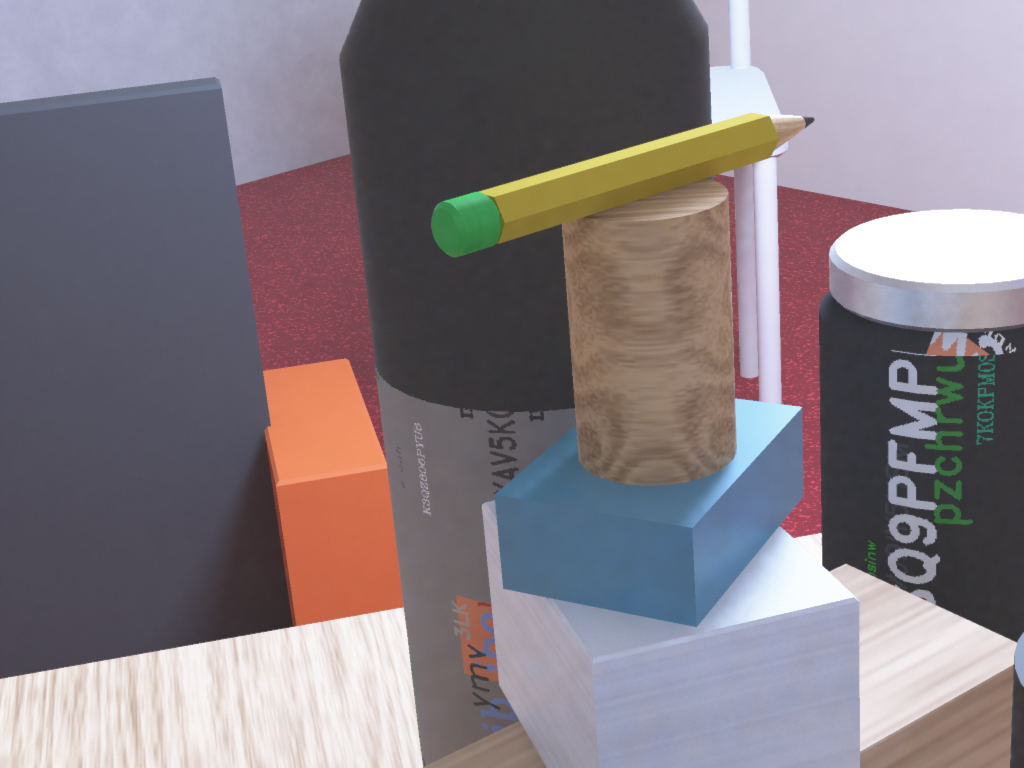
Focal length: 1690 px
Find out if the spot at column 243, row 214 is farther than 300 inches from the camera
No.
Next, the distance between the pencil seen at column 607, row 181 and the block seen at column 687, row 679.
3.7 inches.
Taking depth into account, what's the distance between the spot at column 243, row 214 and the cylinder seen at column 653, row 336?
130.2 inches.
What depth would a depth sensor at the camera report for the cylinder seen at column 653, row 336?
12.4 inches.
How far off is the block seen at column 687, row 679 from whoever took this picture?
12.5 inches.
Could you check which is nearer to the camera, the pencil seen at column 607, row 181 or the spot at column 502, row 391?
The pencil seen at column 607, row 181.
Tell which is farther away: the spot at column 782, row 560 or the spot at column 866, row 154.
The spot at column 866, row 154.
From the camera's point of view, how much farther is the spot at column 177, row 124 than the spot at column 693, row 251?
53.7 inches.
